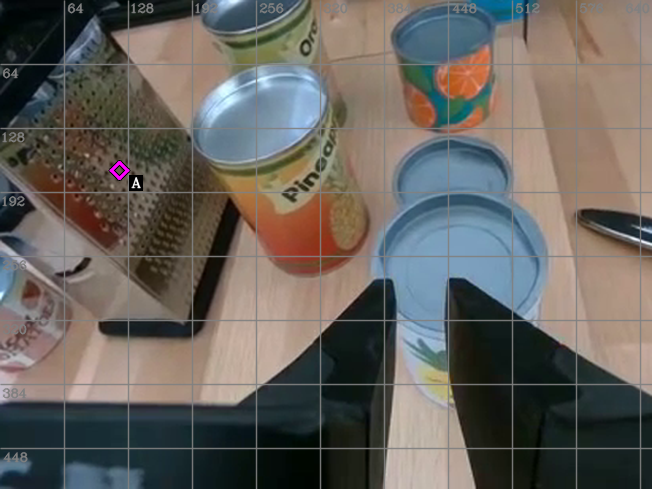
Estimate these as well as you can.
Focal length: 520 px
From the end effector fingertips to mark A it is 242 mm.
